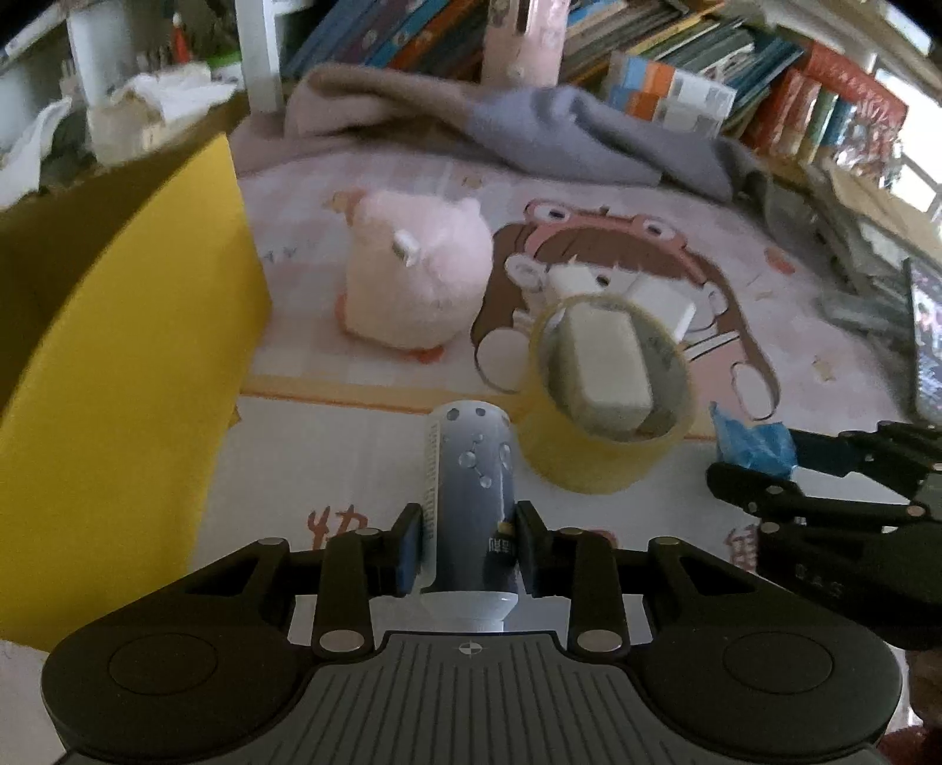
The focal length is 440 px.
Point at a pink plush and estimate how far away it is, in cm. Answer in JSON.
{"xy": [420, 261], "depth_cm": 17.9}
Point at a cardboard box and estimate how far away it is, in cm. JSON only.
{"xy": [135, 306], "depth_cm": 11.9}
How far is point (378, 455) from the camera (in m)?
0.202
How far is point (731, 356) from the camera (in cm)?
25.8
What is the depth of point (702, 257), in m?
0.321
